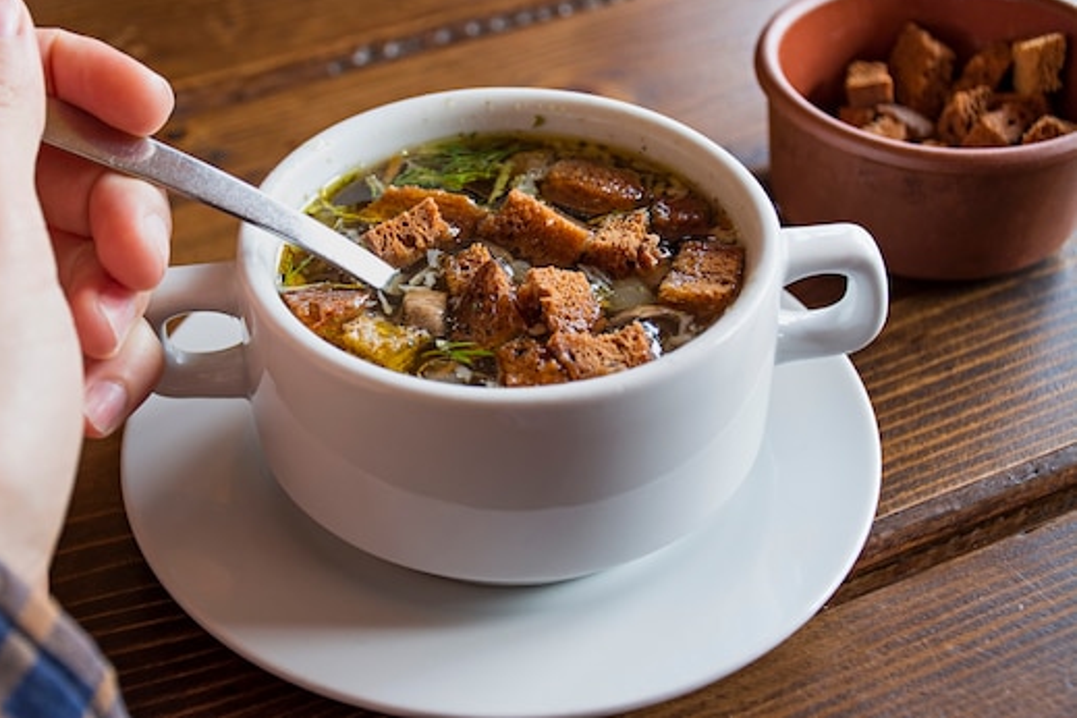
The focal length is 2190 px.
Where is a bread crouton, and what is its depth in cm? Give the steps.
Location: (443, 200)
Opposite edges: (370, 202), (484, 214)
Apparent size = √((484 - 370)² + (214 - 202)²) = 115 px
Real size ≈ 2.6 cm
Distance from the camera = focal length × real size / apparent size = 2190 × 2.6 / 115 = 49.5 cm
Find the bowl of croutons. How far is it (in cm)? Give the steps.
Location: (926, 121)
Opposite edges: (760, 38), (1075, 196)
Apparent size = √((1075 - 760)² + (196 - 38)²) = 352 px
Real size ≈ 8.8 cm
Distance from the camera = focal length × real size / apparent size = 2190 × 8.8 / 352 = 54.8 cm
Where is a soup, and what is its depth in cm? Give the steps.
Location: (517, 262)
Opposite edges: (281, 266), (741, 258)
Apparent size = √((741 - 281)² + (266 - 258)²) = 460 px
Real size ≈ 10.1 cm
Distance from the camera = focal length × real size / apparent size = 2190 × 10.1 / 460 = 48.1 cm
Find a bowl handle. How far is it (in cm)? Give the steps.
Location: (853, 301)
Opposite edges: (822, 355), (843, 223)
Apparent size = √((843 - 822)² + (355 - 223)²) = 134 px
Real size ≈ 2.9 cm
Distance from the camera = focal length × real size / apparent size = 2190 × 2.9 / 134 = 47.4 cm
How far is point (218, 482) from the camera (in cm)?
47.6
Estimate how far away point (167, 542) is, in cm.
45.9
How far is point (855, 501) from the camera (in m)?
0.458
